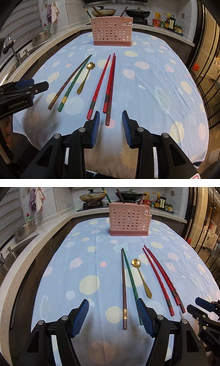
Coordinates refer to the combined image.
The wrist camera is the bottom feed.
How far away from the viewer does the tabletop @ 85,251 sit, in inches? Digits only.

11.6

how far away is the tabletop @ 85,251 from the pale counter @ 43,229
Measure in inches. Digits only.

18.9

From this vantage point, how far off is the pale counter @ 43,229, in inches? Digits only.

17.2

